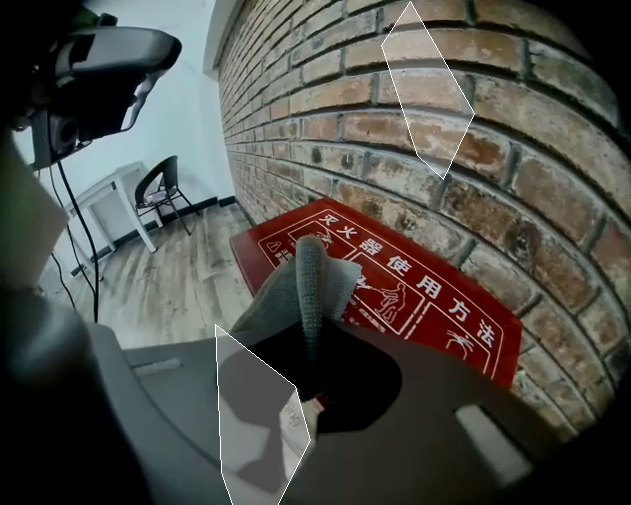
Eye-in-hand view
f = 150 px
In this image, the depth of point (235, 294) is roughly seven hundred two millimetres.
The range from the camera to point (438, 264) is one hundred forty-three millimetres.
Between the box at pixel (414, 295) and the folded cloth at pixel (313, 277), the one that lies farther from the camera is the box.
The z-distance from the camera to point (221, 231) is one thousand one hundred thirty-seven millimetres.
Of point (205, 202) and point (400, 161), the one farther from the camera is point (205, 202).
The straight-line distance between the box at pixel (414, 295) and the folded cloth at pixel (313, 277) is ninety-nine millimetres.
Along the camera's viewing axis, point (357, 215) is two hundred twenty-three millimetres out.
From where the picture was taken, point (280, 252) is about one hundred seventy millimetres away.
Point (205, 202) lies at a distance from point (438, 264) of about two thousand millimetres.
